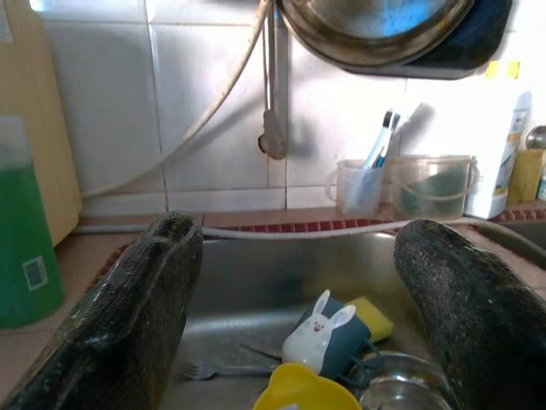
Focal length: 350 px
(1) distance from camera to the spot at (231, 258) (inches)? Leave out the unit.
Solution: 19.1
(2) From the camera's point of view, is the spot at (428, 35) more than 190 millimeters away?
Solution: Yes.
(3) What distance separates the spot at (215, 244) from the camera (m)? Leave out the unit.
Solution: 0.477
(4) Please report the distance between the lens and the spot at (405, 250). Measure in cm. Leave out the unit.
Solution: 9.9
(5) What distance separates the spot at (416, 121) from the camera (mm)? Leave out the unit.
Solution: 562
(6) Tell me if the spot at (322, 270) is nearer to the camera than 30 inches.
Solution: Yes.
